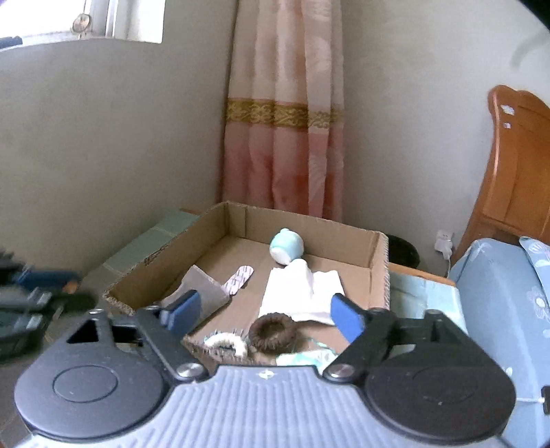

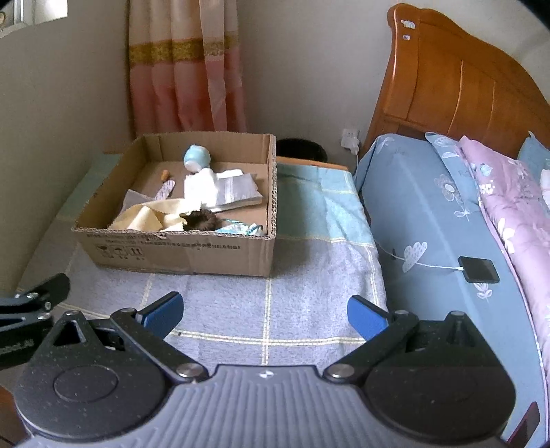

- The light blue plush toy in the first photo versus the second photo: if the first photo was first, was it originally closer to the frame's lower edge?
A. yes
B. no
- A. yes
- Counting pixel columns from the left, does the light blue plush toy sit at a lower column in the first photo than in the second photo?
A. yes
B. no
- B. no
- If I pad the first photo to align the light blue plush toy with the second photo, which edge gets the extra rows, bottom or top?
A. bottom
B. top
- A. bottom
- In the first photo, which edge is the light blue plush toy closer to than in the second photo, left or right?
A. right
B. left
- A. right
